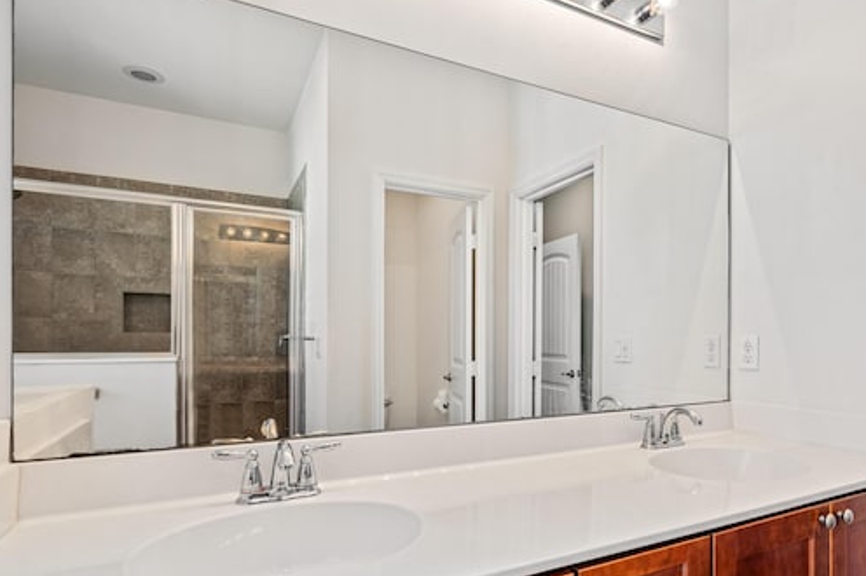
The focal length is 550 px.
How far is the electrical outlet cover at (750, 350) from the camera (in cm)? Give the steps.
Opposite edges: (749, 334), (749, 370)
Real size ≈ 11.8 cm
Size in the image = 370 − 334 = 36 px
Depth = focal length × real size ÷ size in the image = 550 × 11.8 ÷ 36 = 180.3 cm
